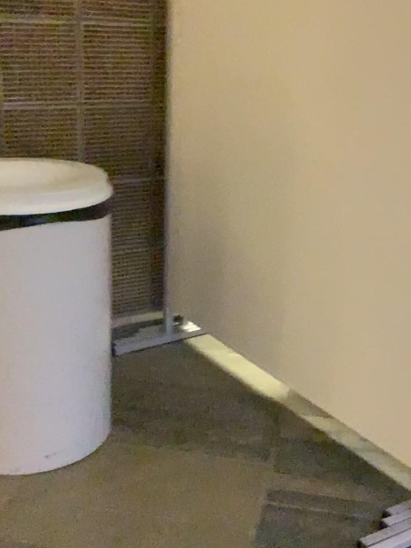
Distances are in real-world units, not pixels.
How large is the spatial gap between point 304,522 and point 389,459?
10.6 inches

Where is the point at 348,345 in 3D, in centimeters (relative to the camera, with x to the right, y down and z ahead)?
(36, 18, 194)

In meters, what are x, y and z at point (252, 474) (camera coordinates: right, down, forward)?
(0.12, 0.52, 2.05)

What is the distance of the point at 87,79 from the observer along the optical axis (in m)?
2.50

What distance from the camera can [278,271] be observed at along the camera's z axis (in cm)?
215

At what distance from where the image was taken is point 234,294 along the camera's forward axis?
92.6 inches

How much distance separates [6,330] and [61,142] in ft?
2.79

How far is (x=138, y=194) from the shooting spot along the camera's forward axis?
275 cm

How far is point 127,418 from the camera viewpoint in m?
2.29

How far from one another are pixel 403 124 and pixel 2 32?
4.17 feet

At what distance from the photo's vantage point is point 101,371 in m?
2.08

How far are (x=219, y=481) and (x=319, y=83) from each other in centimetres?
103

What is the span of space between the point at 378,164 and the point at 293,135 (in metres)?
0.31

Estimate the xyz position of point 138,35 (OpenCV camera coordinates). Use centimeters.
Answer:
(-22, -77, 255)

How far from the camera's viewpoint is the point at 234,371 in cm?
255

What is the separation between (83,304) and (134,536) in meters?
0.57

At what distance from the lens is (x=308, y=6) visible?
187cm

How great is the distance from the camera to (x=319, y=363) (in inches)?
81.1
